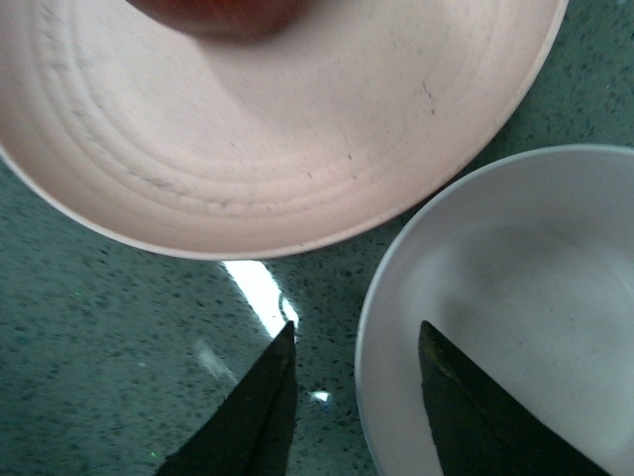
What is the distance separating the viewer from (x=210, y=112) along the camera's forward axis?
0.16m

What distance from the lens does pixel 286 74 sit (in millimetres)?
157

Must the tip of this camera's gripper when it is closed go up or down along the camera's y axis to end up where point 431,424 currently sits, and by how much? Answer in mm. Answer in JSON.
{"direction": "down", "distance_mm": 20}

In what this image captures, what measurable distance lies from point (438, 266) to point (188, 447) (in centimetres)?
10.8

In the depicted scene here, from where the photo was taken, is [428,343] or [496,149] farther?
[496,149]

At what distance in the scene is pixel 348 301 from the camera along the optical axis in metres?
0.15

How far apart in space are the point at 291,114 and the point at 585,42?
0.384 feet

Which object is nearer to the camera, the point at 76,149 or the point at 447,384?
the point at 447,384

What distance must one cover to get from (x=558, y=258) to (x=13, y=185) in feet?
0.76

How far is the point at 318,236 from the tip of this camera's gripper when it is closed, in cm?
3.9

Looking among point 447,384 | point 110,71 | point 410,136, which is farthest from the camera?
point 110,71

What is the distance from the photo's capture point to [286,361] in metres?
0.09

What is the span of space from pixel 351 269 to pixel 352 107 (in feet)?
0.21

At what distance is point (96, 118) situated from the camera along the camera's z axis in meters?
0.16

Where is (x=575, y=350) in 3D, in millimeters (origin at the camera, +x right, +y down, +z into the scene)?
(94, 39, 143)

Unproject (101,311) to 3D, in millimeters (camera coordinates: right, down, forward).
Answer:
(-91, 29, 165)

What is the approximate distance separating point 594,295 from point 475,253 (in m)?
0.04

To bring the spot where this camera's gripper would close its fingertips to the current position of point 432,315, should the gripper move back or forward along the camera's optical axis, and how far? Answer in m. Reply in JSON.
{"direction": "forward", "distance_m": 0.045}

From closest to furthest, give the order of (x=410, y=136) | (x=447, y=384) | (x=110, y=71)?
(x=447, y=384) → (x=410, y=136) → (x=110, y=71)

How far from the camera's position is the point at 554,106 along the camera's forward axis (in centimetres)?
15.1

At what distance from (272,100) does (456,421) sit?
0.426 ft

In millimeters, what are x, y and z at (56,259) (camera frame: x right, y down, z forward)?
(-113, 7, 170)

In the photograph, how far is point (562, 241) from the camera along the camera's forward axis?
14.2 cm

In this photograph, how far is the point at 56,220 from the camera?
0.17 m

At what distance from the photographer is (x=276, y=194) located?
0.15 meters

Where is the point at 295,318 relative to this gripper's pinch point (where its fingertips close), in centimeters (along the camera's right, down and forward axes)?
(-1.6, 0.8, 5.6)
